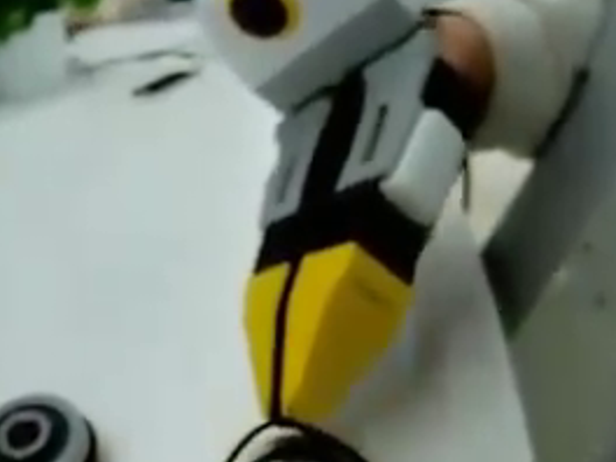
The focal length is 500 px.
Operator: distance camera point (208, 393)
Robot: 17.5 cm
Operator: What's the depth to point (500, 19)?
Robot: 19.9 cm
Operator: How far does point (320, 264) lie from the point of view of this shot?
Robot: 13.6 cm
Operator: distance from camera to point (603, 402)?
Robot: 15.8 cm
